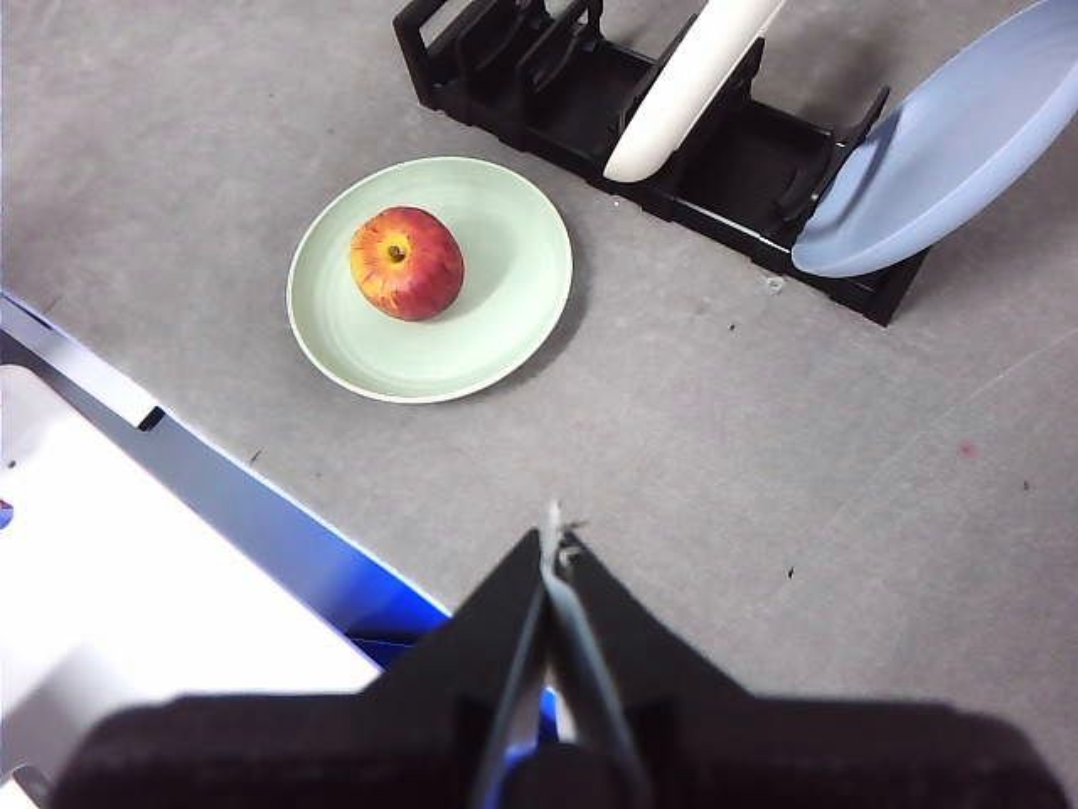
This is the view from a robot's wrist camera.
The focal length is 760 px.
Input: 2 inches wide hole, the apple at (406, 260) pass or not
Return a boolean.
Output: False
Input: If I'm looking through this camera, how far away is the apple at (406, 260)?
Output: 18.9 inches
